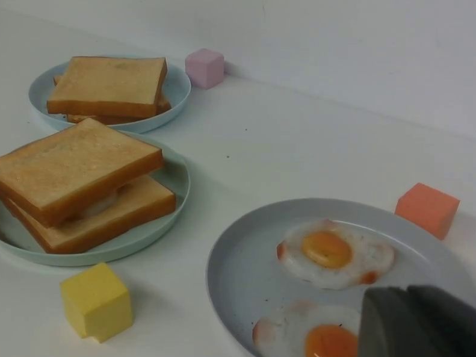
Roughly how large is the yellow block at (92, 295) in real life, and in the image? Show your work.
Real size ≈ 4.9 cm
Edges: (81, 272), (112, 335)
Apparent size = √((112 - 81)² + (335 - 272)²) = 70 px
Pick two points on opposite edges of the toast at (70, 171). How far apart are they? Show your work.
Real size ≈ 12.0 cm
Edges: (10, 198), (141, 141)
Apparent size = √((141 - 10)² + (198 - 141)²) = 143 px
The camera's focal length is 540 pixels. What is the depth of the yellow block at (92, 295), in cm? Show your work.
Distance = focal length · real size / apparent size = 540 · 4.9 / 70 = 37.8 cm
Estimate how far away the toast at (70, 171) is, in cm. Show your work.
Distance = focal length · real size / apparent size = 540 · 12.0 / 143 = 45.3 cm
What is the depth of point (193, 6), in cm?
69.8
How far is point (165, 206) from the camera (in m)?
0.478
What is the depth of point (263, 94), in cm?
67.6
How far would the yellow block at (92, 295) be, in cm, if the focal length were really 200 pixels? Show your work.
Distance = focal length · real size / apparent size = 200 · 4.9 / 70 = 14.0 cm
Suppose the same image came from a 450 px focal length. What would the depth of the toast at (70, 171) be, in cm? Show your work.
Distance = focal length · real size / apparent size = 450 · 12.0 / 143 = 37.8 cm
